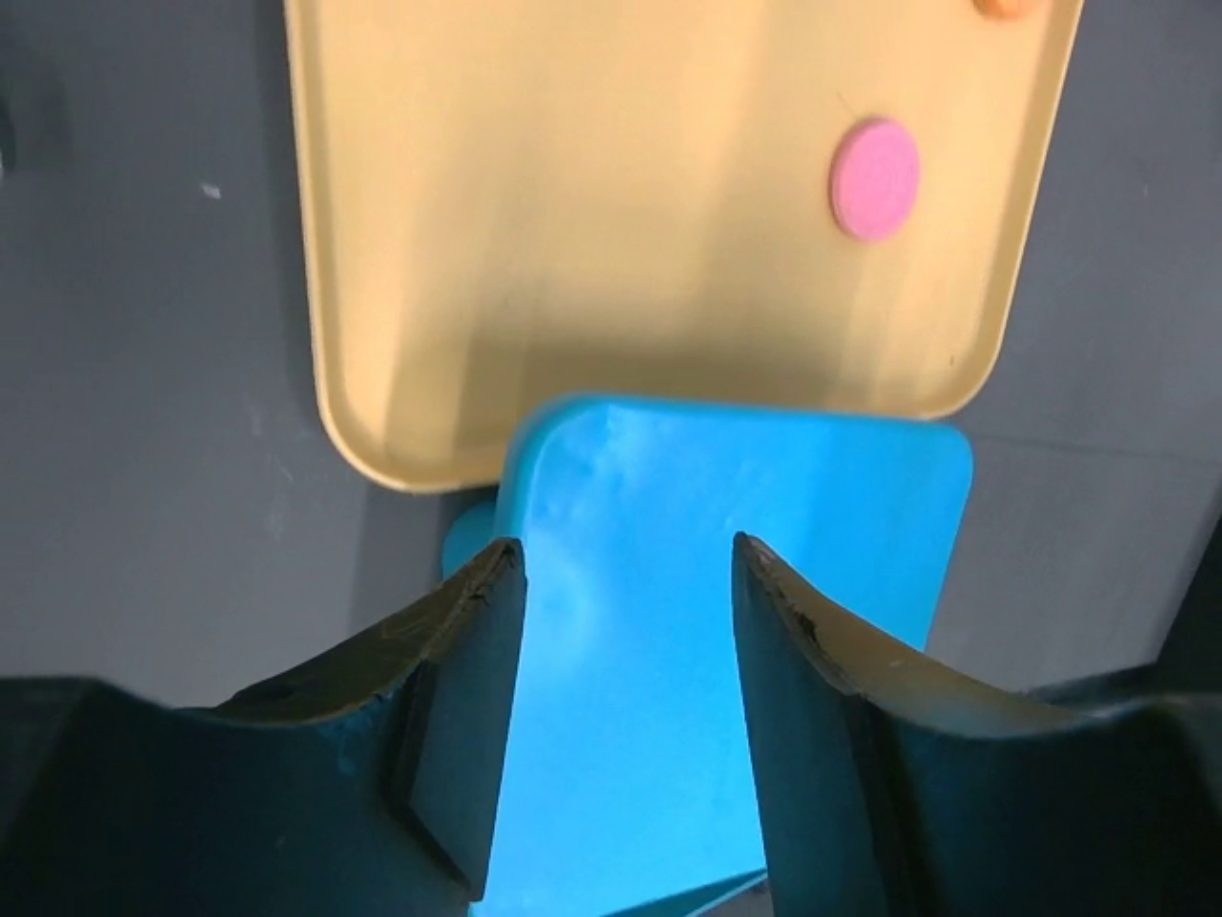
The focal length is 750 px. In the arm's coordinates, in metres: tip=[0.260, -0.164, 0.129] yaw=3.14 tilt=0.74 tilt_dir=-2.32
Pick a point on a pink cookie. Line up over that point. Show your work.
Pink cookie: at (875, 167)
Where the gripper would land: (506, 463)
Offset right in the image ≈ 0.174 m
Offset up in the image ≈ 0.075 m
Image right, in the arm's axes = (cos(yaw), sin(yaw)) = (cos(3.14), sin(3.14)) = (-1.000, 0.002)
Image up, in the arm's axes = (-sin(yaw), cos(yaw)) = (-0.002, -1.000)
Move = offset right × image right + offset up × image up = 0.174 × (-1.000, 0.002) + 0.075 × (-0.002, -1.000) = (-0.174, -0.075) m
Target = tip + move = (0.260, -0.164) + (-0.174, -0.075) = (0.086, -0.239) m
Distance to move = √((-0.174)² + (-0.075)²) = 0.189 m
Lined up before moving (within 0.02 m)? 0.189 ≥ 0.02, so no
